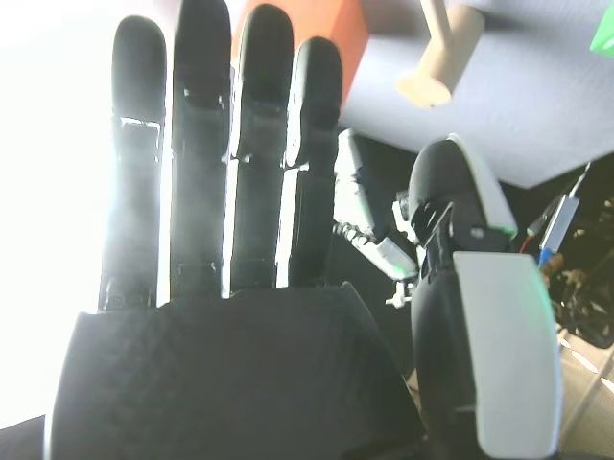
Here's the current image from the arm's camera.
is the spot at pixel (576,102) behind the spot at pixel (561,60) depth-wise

Yes

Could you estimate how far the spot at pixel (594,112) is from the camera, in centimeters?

Approximately 30.4 cm

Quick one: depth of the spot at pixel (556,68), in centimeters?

Approximately 26.4 cm

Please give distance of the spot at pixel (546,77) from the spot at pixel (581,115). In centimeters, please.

Approximately 8.1 cm

